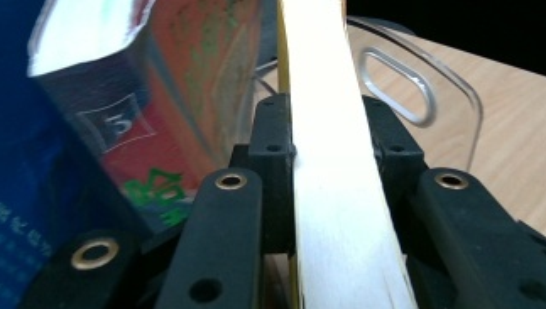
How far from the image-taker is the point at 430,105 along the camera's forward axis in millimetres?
223

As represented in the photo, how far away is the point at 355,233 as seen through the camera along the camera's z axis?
0.236ft

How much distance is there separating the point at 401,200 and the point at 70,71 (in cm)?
7.3

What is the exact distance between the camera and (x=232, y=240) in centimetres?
6.0

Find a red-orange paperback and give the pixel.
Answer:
(181, 41)

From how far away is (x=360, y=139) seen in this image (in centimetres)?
8.7

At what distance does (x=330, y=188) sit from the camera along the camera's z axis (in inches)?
3.15

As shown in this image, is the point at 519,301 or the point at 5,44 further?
the point at 5,44

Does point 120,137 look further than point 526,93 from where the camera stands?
No

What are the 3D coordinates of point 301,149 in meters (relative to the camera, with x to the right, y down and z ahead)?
(0.007, -0.001, 0.088)

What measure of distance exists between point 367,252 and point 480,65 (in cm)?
45.1

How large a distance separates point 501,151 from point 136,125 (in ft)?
1.18

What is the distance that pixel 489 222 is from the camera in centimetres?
6.2

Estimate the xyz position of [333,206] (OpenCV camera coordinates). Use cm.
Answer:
(1.3, 1.1, 7.7)

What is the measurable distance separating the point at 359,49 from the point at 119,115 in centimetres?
23.0

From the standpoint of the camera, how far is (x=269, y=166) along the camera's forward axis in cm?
8.2

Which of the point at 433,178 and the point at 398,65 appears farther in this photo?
the point at 398,65

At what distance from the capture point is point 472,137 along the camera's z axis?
346mm
